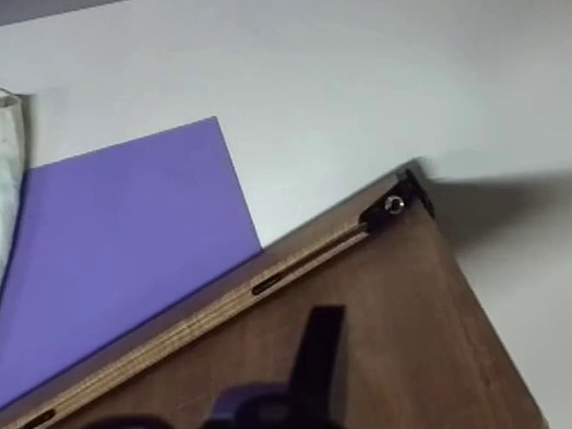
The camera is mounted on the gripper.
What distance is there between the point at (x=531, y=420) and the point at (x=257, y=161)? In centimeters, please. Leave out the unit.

30.1

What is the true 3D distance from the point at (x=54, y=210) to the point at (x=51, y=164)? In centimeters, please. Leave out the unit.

3.1

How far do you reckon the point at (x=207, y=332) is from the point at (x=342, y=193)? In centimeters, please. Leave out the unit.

12.9

